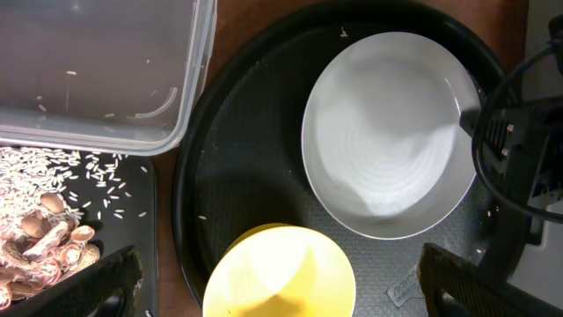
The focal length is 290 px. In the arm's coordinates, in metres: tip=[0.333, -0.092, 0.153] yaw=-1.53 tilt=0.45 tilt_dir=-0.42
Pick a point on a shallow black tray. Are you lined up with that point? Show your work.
Shallow black tray: at (241, 183)
Going straight down, the gripper lands at: (242, 187)
Offset right in the image ≈ -0.001 m
Offset up in the image ≈ 0.003 m
Image right, in the arm's axes = (cos(yaw), sin(yaw)) = (cos(-1.53), sin(-1.53)) = (0.041, -0.999)
Image up, in the arm's axes = (-sin(yaw), cos(yaw)) = (0.999, 0.041)
Move = offset right * image right + offset up * image up = -0.001 * (0.041, -0.999) + 0.003 * (0.999, 0.041) = (0.003, 0.001) m
Goal = tip + move = (0.333, -0.092) + (0.003, 0.001) = (0.336, -0.091) m
Length of the move = sqrt(0.003^2 + 0.001^2) = 0.003 m
Lined up (within 0.02 m)? 0.003 < 0.02, so yes
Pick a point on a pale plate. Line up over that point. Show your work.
Pale plate: at (385, 142)
Going straight down, the gripper lands at: (242, 187)
Offset right in the image ≈ 0.139 m
Offset up in the image ≈ 0.041 m
Image right, in the arm's axes = (cos(yaw), sin(yaw)) = (cos(-1.53), sin(-1.53)) = (0.041, -0.999)
Image up, in the arm's axes = (-sin(yaw), cos(yaw)) = (0.999, 0.041)
Move = offset right * image right + offset up * image up = 0.139 * (0.041, -0.999) + 0.041 * (0.999, 0.041) = (0.047, -0.137) m
Goal = tip + move = (0.333, -0.092) + (0.047, -0.137) = (0.380, -0.229) m
Length of the move = sqrt(0.047^2 + (-0.137)^2) = 0.145 m
Lined up to begin with (within 0.02 m)? 0.145 >= 0.02, so no
